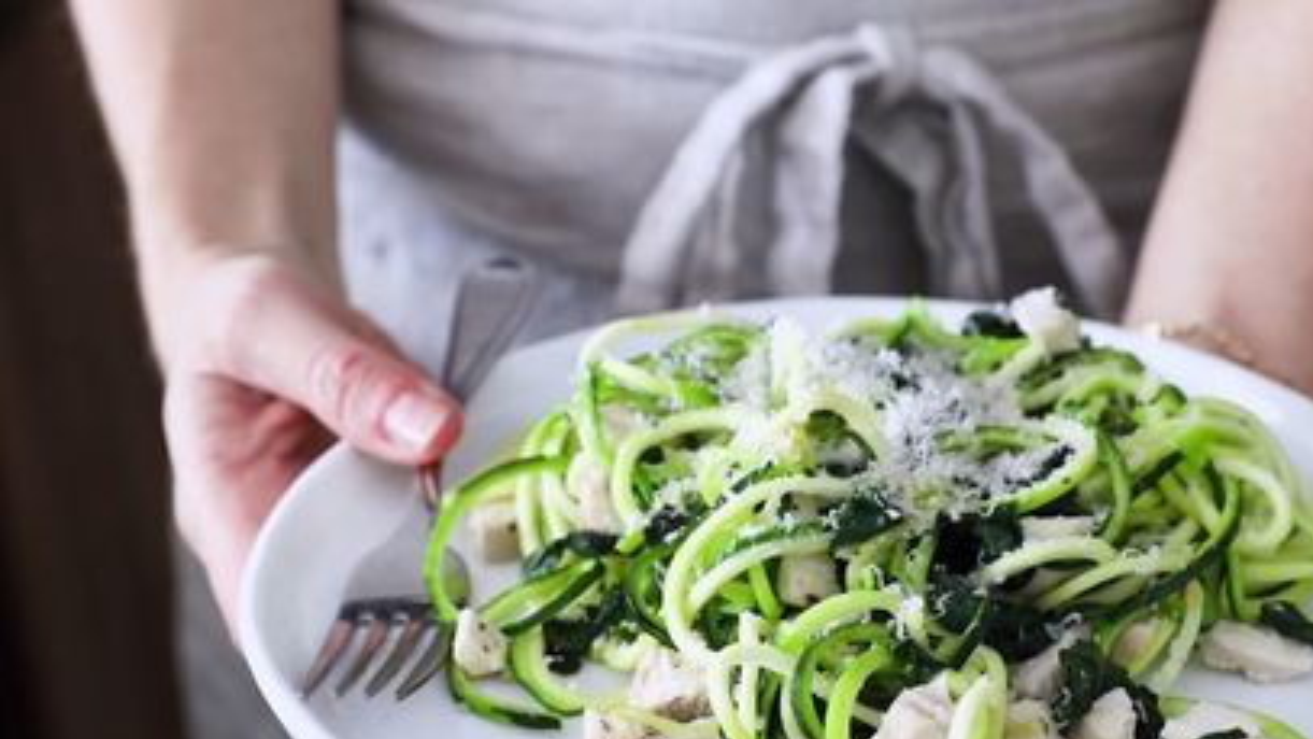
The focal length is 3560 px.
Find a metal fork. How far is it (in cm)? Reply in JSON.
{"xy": [398, 553], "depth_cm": 89.1}
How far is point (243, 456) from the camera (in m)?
0.936
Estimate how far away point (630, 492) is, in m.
0.877
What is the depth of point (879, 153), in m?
1.052
